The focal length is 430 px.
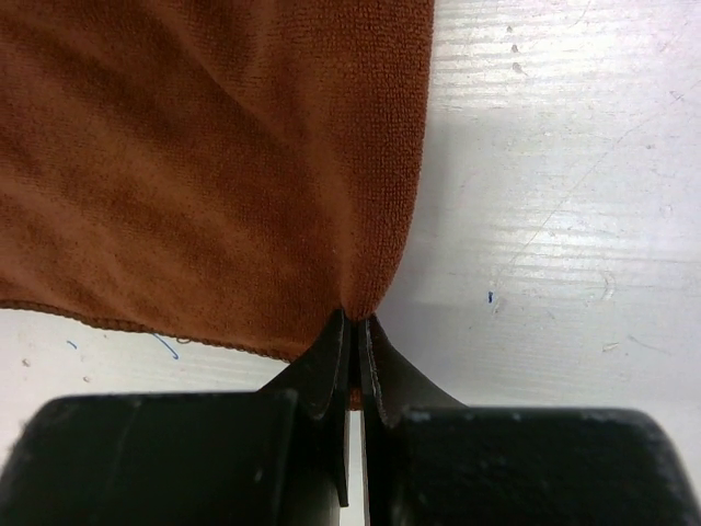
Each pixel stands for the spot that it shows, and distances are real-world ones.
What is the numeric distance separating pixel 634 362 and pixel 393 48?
127mm

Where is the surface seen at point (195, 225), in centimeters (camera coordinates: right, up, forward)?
(-5.9, 1.6, 15.5)

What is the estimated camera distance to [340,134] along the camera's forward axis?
0.401 ft

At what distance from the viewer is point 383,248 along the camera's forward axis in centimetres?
13.0

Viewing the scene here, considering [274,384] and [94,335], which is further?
[94,335]

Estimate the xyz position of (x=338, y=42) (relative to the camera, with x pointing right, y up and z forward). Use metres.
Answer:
(-0.005, 0.061, 0.114)

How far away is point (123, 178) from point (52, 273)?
5.7 cm

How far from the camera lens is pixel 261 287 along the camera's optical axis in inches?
6.10

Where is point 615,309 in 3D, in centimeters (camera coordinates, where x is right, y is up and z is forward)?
(8.4, -1.3, 14.0)

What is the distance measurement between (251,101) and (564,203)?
0.102 m

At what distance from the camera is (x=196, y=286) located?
0.163m

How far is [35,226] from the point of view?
0.564 ft

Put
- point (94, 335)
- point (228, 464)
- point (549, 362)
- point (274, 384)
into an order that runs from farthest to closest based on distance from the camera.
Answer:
1. point (94, 335)
2. point (549, 362)
3. point (274, 384)
4. point (228, 464)

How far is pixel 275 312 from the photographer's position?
0.157 meters

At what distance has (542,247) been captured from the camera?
0.139 meters

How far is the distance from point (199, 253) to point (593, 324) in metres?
0.140

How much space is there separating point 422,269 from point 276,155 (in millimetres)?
61

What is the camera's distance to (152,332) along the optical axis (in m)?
0.178

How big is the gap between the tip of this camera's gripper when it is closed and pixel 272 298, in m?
0.031

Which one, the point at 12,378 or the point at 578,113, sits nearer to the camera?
the point at 578,113

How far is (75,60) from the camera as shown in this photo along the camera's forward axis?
0.466 feet

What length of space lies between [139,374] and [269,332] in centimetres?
7.2

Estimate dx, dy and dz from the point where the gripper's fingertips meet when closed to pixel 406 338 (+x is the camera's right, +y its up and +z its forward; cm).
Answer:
(1.9, -0.7, 0.9)

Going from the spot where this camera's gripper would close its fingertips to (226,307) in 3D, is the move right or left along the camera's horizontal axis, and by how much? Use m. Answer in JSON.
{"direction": "left", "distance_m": 0.049}

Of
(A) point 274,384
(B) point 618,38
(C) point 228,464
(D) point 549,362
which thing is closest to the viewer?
(C) point 228,464

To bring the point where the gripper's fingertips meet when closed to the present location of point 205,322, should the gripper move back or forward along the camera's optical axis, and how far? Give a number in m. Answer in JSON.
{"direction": "forward", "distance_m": 0.019}
